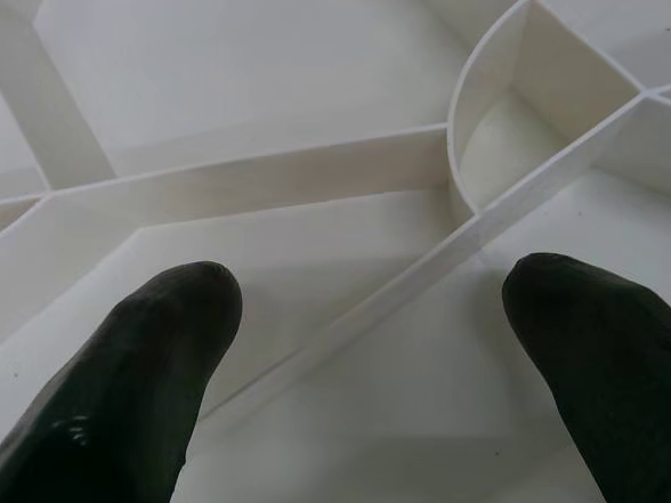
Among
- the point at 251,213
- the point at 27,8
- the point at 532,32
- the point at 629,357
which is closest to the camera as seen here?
the point at 629,357

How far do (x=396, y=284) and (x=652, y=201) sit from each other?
0.211 feet

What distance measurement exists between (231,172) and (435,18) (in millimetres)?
80

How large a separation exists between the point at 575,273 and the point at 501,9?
66 mm

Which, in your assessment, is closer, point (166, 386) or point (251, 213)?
point (166, 386)

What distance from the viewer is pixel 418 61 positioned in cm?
13.5

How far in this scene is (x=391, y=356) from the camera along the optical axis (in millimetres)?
109

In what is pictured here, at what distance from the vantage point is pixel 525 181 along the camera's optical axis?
0.317 ft

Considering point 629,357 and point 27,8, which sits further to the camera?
point 27,8

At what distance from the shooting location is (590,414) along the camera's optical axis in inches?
2.94

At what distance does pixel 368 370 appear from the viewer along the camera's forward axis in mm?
109

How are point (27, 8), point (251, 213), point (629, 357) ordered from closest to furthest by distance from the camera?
point (629, 357) → point (251, 213) → point (27, 8)

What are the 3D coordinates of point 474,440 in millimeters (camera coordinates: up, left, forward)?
(-41, -29, 100)

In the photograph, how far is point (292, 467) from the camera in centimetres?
10.3

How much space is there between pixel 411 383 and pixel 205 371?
47 millimetres

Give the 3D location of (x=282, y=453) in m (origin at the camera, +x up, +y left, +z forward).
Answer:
(-0.046, 0.012, 0.105)

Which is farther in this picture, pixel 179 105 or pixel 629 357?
pixel 179 105

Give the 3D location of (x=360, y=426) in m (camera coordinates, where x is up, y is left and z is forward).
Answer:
(-0.039, -0.005, 0.105)

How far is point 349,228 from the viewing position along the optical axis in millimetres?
122

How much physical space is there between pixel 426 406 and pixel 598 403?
3.9 cm

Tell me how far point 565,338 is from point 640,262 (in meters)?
0.04

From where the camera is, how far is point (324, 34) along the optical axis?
14.6cm

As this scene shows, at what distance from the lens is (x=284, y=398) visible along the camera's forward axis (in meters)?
0.11
